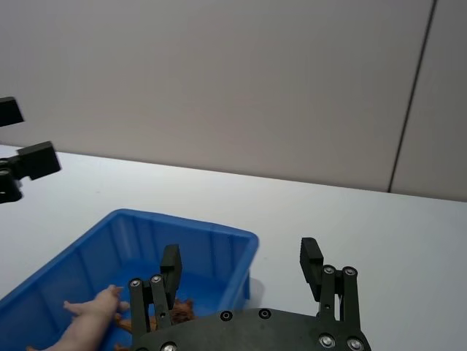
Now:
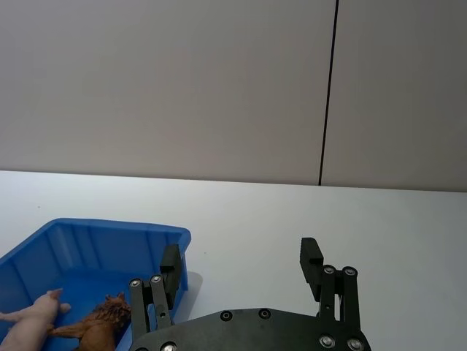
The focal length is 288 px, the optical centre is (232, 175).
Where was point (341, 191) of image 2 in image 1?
[416, 201]
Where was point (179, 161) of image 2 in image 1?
[235, 155]
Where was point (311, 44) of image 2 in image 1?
[399, 33]
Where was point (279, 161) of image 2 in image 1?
[345, 163]
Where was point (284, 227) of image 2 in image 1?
[352, 237]
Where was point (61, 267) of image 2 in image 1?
[121, 258]
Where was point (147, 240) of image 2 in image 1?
[210, 241]
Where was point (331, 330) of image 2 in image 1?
on the gripper
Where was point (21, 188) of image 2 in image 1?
[81, 171]
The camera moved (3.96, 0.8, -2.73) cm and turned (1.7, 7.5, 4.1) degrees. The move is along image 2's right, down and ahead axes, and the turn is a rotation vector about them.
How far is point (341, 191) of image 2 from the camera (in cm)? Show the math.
Same point in image 1: (416, 201)
Lens distortion: small
Corrected for the turn = (416, 201) rotated by (-1.7, -7.5, -4.1) degrees = (369, 196)
Disparity in x = 369 − 341 = 28 px
Pixels from centre = 369 − 232 = 137 px
Depth = (focal length × move right − pixels from centre × move ahead) ÷ disparity = (288 × 3.96 − 137 × (-2.73)) ÷ 28 = (1140.48 − (-374.01)) ÷ 28 = 1514.49 ÷ 28 = 54.1 cm
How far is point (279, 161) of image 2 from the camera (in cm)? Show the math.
Same point in image 1: (345, 163)
Lens distortion: small
Corrected for the turn = (345, 163) rotated by (-1.7, -7.5, -4.1) degrees = (303, 165)
Disparity in x = 303 − 279 = 24 px
Pixels from centre = 303 − 232 = 71 px
Depth = (focal length × move right − pixels from centre × move ahead) ÷ disparity = (288 × 3.96 − 71 × (-2.73)) ÷ 24 = (1140.48 − (-193.83)) ÷ 24 = 1334.31 ÷ 24 = 55.6 cm
